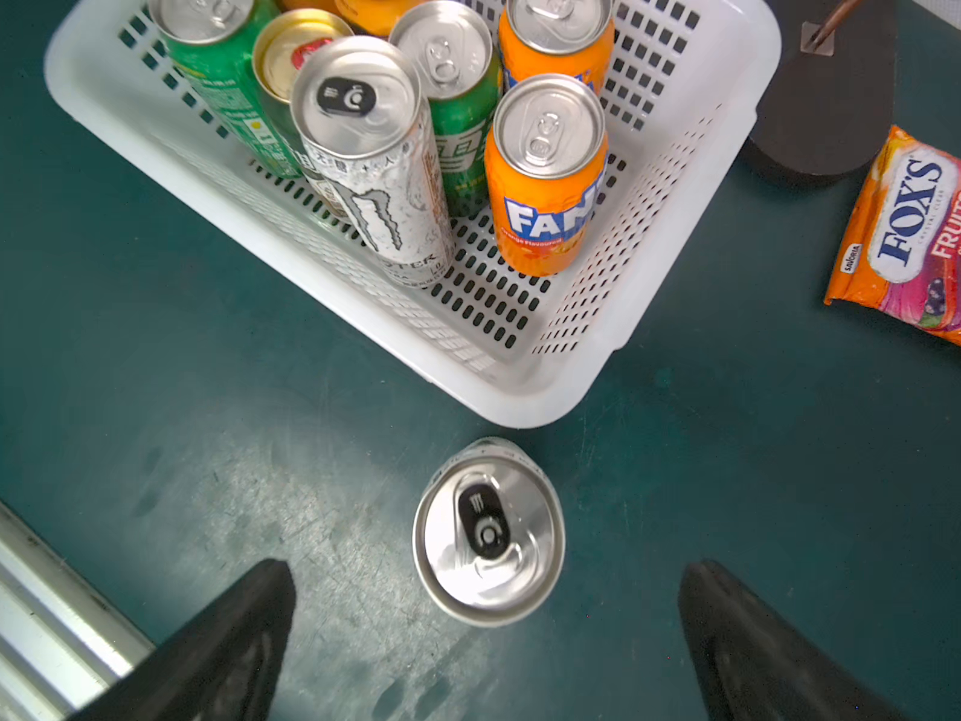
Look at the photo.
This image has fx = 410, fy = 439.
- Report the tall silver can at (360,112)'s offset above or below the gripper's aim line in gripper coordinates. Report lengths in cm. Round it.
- Up by 10 centimeters
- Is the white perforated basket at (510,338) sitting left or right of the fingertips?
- Right
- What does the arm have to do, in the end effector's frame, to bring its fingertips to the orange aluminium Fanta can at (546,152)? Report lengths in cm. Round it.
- Right by 3 centimeters, then up by 8 centimeters, then forward by 16 centimeters
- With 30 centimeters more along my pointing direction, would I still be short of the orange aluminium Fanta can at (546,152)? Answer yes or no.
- No
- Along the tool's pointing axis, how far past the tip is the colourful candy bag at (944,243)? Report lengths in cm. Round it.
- 23 centimeters
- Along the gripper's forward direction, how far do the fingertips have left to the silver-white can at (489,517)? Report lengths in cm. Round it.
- 4 centimeters
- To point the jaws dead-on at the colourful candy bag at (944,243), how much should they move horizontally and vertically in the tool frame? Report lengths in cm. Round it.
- Right by 33 centimeters, then up by 3 centimeters
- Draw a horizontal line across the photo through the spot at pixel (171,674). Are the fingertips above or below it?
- Above
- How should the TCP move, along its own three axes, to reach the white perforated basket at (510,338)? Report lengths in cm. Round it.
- Right by 2 centimeters, then down by 4 centimeters, then forward by 22 centimeters
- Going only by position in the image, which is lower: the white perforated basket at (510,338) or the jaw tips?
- The jaw tips
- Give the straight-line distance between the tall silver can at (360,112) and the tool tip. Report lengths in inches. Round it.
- 7 inches
